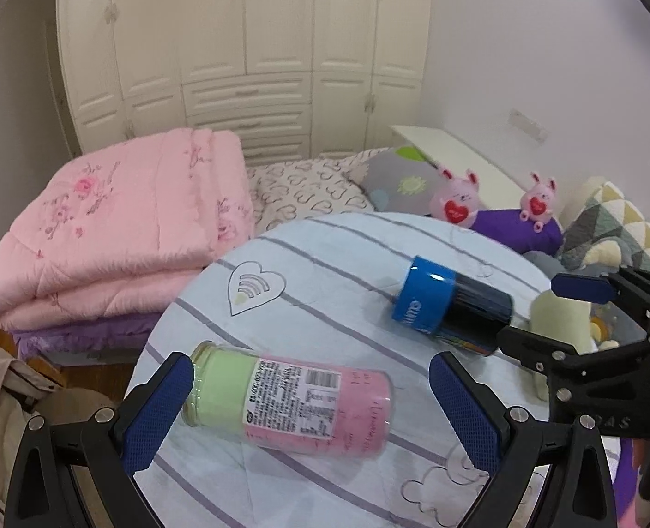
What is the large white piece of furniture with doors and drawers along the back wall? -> A wardrobe
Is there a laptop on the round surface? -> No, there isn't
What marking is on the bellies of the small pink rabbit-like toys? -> Each one has a red heart on its belly.
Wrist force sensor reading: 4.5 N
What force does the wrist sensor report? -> 4.5 N
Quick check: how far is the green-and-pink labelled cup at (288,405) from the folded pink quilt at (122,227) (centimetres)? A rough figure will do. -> 69 centimetres.
